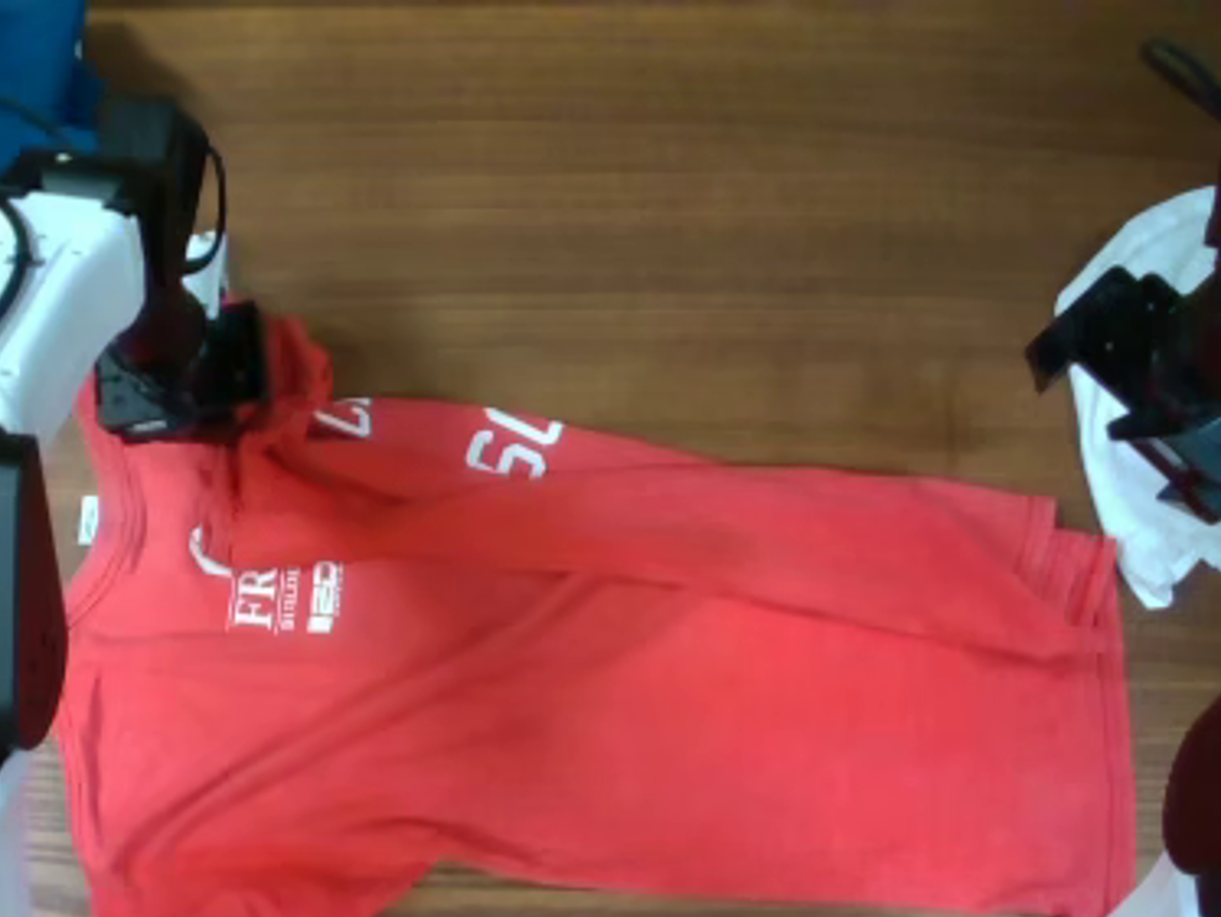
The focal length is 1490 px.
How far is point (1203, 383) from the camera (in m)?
0.711
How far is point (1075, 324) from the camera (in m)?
0.788
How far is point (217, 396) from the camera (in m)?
0.853
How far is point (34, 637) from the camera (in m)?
0.556
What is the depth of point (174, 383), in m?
0.830
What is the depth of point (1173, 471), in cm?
76.1
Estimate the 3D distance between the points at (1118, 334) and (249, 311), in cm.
47.0
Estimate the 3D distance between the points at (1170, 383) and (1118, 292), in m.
0.091
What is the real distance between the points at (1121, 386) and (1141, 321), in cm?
3.8
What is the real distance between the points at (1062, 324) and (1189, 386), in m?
0.093
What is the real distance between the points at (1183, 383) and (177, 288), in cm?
49.0
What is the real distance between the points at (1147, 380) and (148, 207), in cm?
49.4
